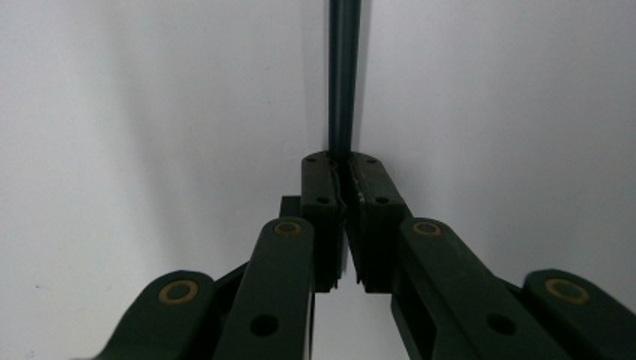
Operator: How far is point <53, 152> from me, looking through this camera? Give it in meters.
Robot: 0.117m.
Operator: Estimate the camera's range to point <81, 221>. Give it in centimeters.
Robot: 12.8cm.
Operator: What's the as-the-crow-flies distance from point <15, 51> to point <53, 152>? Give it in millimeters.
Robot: 34mm.
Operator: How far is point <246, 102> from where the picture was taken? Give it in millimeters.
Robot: 104mm.
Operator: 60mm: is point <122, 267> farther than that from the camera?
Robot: Yes.
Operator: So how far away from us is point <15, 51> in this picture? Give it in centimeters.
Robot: 10.4cm.
